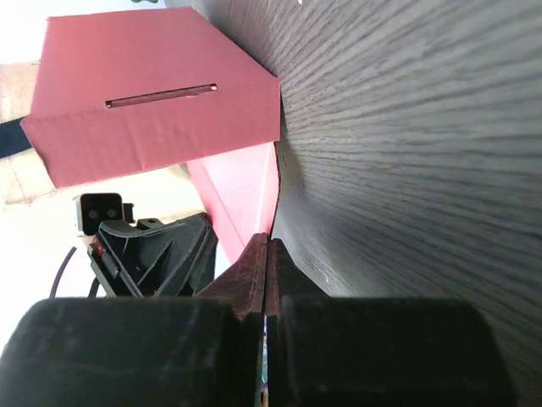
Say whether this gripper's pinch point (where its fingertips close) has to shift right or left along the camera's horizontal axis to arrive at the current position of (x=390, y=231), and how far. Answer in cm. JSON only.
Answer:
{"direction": "right", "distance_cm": 3.1}

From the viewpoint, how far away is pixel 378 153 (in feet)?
0.228

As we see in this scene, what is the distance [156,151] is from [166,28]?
86 millimetres

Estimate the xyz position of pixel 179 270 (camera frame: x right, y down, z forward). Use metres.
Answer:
(-0.067, 0.048, 0.240)

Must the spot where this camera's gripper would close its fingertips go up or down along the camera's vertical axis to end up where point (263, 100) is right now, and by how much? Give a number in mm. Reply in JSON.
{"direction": "up", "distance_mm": 56}

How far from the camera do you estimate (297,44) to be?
8.9 cm

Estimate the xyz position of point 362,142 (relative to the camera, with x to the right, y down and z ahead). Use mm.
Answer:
(20, -14, 75)

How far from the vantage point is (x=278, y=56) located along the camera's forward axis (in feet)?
0.356

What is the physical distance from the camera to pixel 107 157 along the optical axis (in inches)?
4.40

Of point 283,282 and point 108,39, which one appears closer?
point 283,282

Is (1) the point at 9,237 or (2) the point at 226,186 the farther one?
(1) the point at 9,237

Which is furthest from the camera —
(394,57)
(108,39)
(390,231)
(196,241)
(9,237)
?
(9,237)

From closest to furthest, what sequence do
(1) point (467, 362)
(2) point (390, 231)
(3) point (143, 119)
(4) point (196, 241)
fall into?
(1) point (467, 362) < (2) point (390, 231) < (3) point (143, 119) < (4) point (196, 241)

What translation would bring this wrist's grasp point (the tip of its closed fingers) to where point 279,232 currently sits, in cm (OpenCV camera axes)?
(0.8, 0.7, 13.1)

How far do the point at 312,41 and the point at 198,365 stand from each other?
0.245ft

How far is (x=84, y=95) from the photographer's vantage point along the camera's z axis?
0.109 metres

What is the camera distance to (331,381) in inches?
1.17

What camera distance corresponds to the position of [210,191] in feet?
0.732

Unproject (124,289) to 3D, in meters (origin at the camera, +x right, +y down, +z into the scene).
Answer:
(-0.120, 0.070, 0.269)

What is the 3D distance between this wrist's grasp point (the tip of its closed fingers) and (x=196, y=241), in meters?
0.100

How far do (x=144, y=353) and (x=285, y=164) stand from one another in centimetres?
13.3

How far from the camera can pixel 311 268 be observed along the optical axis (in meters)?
0.198

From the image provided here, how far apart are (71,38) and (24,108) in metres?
0.284

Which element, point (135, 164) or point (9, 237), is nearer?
point (135, 164)

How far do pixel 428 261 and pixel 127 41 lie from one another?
15.4 cm

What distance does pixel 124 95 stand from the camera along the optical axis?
0.361 feet

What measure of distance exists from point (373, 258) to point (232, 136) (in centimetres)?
6.8
